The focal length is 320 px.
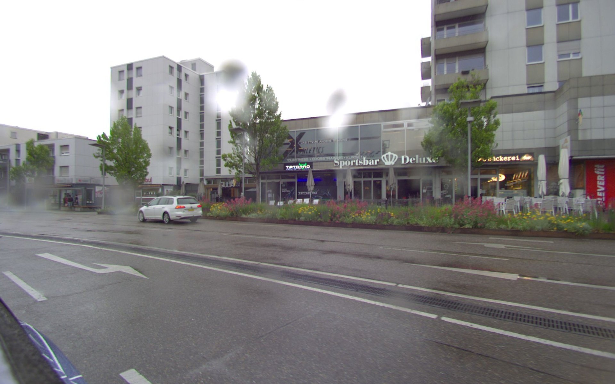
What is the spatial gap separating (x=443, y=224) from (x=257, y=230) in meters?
7.18

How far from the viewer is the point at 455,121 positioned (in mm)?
20303

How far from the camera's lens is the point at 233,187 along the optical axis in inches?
1652

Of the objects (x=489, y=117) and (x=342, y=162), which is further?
(x=342, y=162)

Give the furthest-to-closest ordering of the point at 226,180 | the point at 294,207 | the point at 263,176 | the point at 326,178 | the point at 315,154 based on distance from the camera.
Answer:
the point at 226,180 > the point at 326,178 > the point at 263,176 > the point at 315,154 > the point at 294,207

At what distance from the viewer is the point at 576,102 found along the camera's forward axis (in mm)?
18514

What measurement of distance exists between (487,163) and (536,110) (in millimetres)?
4463

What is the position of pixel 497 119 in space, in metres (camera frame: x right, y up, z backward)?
(12.54, 4.45, -20.56)

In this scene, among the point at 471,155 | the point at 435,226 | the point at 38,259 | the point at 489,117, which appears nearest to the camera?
the point at 38,259

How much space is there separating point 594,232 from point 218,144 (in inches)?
1777

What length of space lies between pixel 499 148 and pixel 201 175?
40116 mm

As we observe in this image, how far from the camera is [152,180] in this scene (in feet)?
143

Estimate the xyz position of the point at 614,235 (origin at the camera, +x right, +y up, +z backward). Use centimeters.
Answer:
(914, -127, -936)

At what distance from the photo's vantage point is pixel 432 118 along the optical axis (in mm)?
21583

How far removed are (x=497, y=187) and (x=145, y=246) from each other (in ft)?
94.4

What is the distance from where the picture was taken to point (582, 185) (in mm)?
19709

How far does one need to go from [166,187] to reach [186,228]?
3163 centimetres

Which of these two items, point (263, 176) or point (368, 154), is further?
point (263, 176)

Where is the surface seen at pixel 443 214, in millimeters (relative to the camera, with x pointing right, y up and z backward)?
(5167, -854, -11721)

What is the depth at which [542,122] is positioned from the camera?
69.5 feet

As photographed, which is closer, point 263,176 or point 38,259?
point 38,259

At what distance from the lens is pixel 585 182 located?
63.5 feet

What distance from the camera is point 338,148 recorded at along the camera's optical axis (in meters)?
27.3
